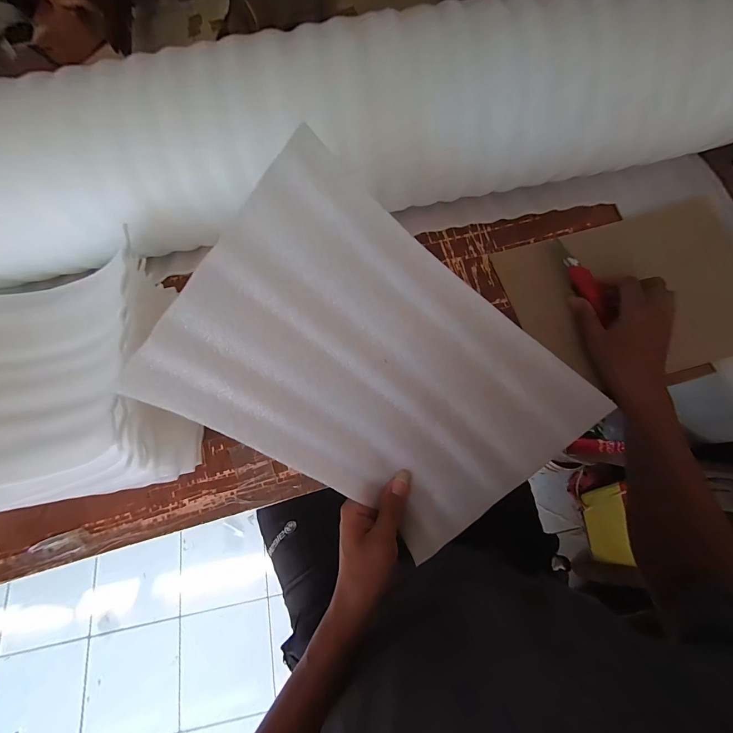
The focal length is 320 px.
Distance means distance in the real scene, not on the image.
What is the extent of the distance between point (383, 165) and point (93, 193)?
319 mm

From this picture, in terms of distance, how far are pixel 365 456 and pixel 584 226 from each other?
490 mm

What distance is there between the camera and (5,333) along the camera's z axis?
460mm

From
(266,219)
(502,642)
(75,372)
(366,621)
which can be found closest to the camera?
(266,219)

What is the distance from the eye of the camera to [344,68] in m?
0.35

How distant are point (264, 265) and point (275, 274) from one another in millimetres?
10

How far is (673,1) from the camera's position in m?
0.35

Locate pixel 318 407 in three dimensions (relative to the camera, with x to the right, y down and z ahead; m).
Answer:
(-0.045, 0.039, 0.299)

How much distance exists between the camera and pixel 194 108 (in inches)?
13.29

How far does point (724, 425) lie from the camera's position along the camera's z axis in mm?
792

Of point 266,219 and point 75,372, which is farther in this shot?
point 75,372

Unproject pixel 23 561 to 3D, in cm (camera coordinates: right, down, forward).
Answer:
(-39.8, 22.6, 37.0)

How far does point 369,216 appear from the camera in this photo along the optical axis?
265 mm

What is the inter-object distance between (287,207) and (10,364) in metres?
0.52

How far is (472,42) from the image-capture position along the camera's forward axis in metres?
0.35

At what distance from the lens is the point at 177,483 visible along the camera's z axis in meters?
0.39

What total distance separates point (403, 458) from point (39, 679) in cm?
170.7

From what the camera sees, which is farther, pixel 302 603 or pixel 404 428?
pixel 302 603

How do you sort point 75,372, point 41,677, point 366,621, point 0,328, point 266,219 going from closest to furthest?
point 266,219 < point 366,621 < point 0,328 < point 75,372 < point 41,677

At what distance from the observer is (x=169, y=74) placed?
0.34 metres

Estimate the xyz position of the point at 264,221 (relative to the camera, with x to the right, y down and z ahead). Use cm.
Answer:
(-7.5, -10.7, 23.7)

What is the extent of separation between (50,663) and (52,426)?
1.29 metres

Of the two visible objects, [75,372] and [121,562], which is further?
[121,562]
